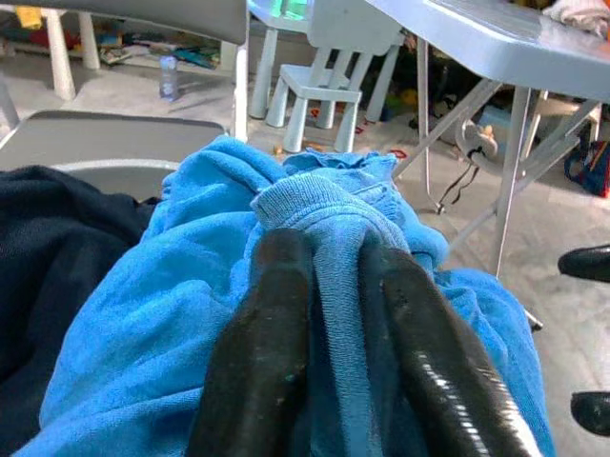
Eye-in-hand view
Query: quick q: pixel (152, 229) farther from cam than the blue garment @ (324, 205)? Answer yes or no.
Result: yes
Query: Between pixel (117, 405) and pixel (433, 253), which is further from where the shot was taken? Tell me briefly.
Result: Pixel (433, 253) lies farther out.
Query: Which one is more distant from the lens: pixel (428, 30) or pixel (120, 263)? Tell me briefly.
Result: It would be pixel (428, 30).
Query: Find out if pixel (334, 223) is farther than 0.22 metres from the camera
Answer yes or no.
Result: no
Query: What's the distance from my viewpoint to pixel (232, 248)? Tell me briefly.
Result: Approximately 0.146 metres.
